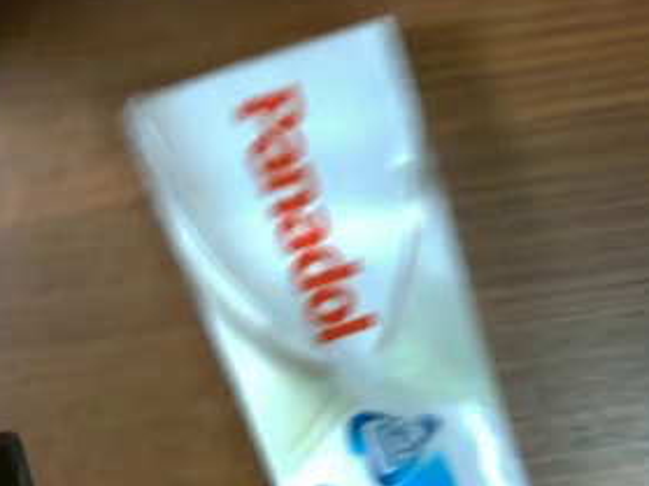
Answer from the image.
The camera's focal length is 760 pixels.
Question: depth of pixel (270, 466)
Answer: 15.1 centimeters

Question: What distance separates pixel (452, 43) from the camera?
Answer: 15.7 centimeters

Question: Pixel (452, 43) to pixel (312, 445), how far?
Answer: 8.7 centimeters

Question: Check whether pixel (222, 117) lies at a greater depth than pixel (329, 24). Write 1 for yes and 0 for no.
Answer: 0

Question: Pixel (329, 24) to pixel (270, 466), how far?
Answer: 8.9 centimeters

Question: Can you estimate how far pixel (222, 117) is from pixel (63, 468)?
Answer: 9.5 centimeters

